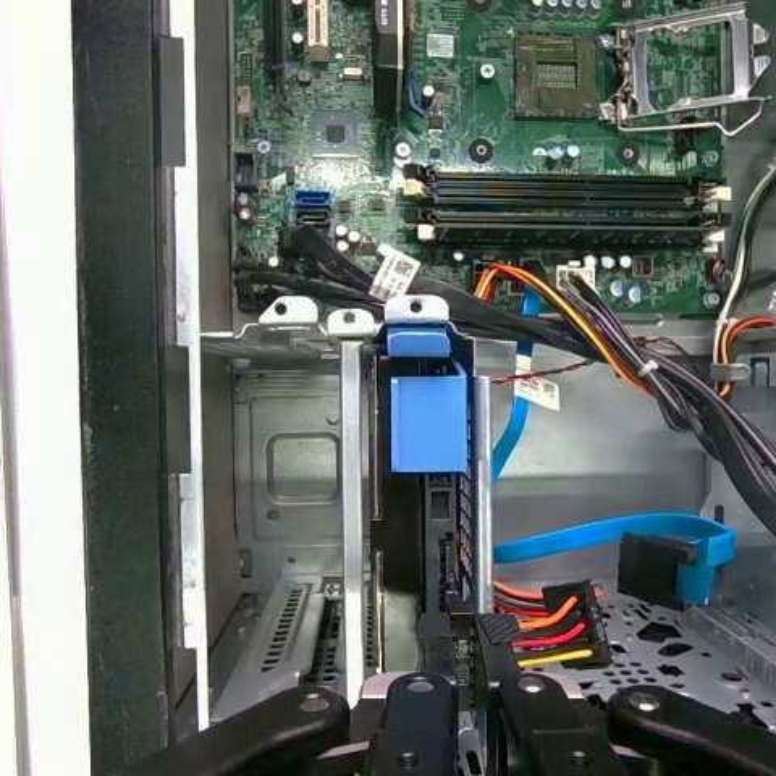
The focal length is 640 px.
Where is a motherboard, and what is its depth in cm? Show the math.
Pixel: (447, 133)
Edge pixels: (233, 157), (720, 157)
Size in pixels = 720 - 233 = 487 px
True size ~ 24.3 cm
Distance from the camera = focal length * true size / size in pixels = 640 * 24.3 / 487 = 31.9 cm
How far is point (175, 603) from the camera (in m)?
0.160
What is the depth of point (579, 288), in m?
0.290
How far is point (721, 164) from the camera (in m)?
0.329
